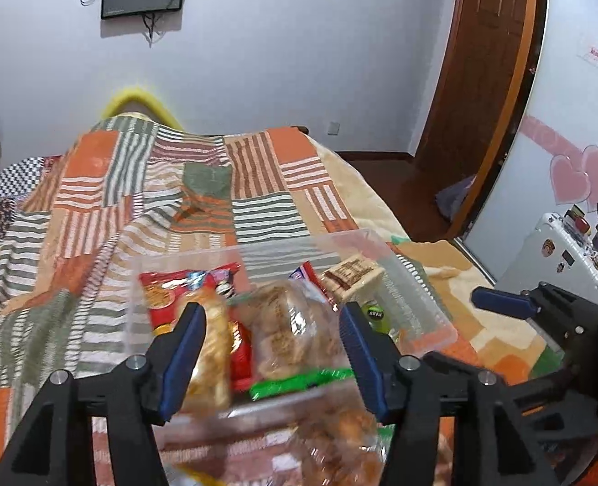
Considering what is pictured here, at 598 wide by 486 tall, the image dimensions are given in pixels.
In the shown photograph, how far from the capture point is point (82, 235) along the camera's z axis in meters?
0.414

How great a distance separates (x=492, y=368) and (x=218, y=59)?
159.4cm

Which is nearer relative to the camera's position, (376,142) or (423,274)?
(423,274)

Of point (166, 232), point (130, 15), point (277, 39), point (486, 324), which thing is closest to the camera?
point (486, 324)

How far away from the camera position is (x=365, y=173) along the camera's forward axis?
194.5 cm

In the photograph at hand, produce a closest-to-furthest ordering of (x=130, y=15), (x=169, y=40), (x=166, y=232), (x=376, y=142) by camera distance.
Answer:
1. (x=166, y=232)
2. (x=130, y=15)
3. (x=169, y=40)
4. (x=376, y=142)

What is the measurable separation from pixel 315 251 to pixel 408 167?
215.4cm

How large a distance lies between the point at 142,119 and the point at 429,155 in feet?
6.918

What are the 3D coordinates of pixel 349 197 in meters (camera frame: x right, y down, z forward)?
(0.110, -0.097, 0.592)

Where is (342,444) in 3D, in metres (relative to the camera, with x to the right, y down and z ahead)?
(0.031, 0.130, 0.146)

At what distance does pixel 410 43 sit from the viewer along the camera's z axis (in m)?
1.549

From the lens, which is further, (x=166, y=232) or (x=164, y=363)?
(x=166, y=232)

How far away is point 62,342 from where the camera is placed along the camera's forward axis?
0.206 metres

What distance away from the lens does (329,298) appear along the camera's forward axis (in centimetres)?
25.6

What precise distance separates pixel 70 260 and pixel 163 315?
0.352 m

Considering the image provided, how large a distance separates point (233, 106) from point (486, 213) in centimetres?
146.9

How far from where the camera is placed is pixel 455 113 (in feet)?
5.649

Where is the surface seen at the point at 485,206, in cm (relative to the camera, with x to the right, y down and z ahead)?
(93.3, -17.1, 116.7)

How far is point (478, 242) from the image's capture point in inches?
49.14

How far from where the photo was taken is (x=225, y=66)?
48.94 inches

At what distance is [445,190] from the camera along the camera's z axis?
1681 millimetres

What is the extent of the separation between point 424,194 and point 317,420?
2.016 metres

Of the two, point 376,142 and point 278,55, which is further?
point 376,142
